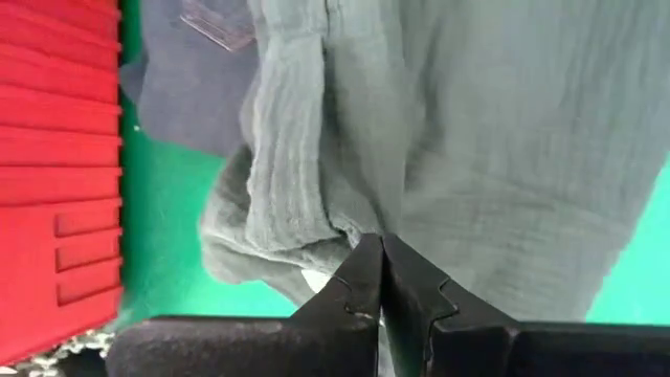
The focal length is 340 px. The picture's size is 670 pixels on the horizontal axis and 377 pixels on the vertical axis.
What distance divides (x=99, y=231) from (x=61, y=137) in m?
0.10

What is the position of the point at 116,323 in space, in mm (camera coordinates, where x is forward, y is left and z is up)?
(394, 260, -154)

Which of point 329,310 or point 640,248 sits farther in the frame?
point 640,248

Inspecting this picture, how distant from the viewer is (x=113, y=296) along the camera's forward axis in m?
0.36

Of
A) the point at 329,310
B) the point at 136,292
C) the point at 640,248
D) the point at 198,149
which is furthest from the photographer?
the point at 136,292

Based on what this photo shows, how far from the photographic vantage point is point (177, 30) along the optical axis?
265mm

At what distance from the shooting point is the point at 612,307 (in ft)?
0.66

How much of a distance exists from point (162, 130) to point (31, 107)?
108 mm

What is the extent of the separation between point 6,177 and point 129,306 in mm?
187

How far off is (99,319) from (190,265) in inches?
4.71

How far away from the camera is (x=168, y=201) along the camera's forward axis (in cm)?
34.8

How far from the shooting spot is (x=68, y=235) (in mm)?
312

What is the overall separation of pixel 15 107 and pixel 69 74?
54 millimetres

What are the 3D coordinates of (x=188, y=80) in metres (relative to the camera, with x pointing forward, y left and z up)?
(0.266, 0.118, 0.088)

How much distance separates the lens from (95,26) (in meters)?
0.32

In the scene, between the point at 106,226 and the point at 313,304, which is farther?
the point at 106,226

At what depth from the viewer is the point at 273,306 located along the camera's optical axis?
302 mm

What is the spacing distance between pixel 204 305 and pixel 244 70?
23.1cm

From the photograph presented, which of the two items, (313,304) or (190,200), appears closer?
(313,304)

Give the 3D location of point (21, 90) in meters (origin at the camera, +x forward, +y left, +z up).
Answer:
(0.270, 0.255, 0.082)

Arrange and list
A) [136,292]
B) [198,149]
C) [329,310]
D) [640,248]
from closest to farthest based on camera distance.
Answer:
[329,310] → [640,248] → [198,149] → [136,292]

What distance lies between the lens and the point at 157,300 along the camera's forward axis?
1.196 feet

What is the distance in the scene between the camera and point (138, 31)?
34.4 centimetres
